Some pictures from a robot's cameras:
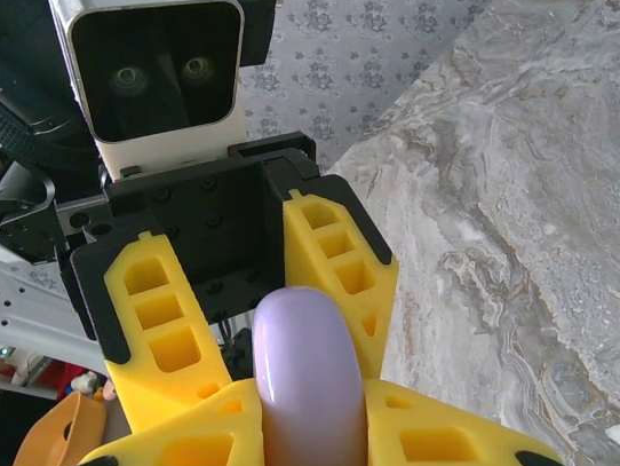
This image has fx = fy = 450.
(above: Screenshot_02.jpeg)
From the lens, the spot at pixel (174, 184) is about 14 cm away.
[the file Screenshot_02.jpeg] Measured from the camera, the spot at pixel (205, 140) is 15 cm away.
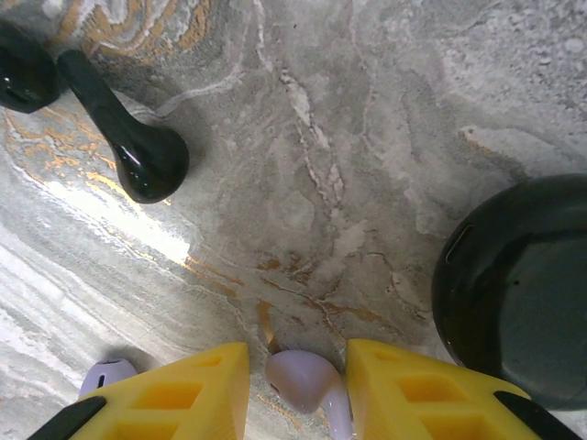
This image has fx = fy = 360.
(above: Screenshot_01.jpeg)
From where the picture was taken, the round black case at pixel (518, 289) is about 7 cm away.
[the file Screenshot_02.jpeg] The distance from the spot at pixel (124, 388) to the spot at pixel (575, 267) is 38 cm.
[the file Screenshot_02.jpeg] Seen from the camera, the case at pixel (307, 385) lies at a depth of 8 cm.
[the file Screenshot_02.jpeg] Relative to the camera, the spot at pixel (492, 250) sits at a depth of 44 cm.
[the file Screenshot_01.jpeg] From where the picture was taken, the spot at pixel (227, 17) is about 7 cm away.
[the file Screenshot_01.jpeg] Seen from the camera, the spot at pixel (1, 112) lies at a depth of 8 cm.
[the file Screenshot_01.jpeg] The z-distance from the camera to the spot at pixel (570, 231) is 6 cm.
